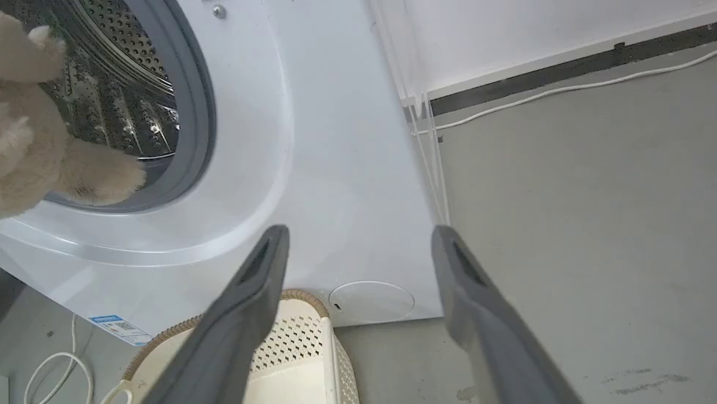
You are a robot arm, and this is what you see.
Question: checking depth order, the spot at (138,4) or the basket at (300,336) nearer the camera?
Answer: spot at (138,4)

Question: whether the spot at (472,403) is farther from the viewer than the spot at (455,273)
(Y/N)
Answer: Y

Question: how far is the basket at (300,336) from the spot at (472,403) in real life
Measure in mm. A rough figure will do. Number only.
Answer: 240

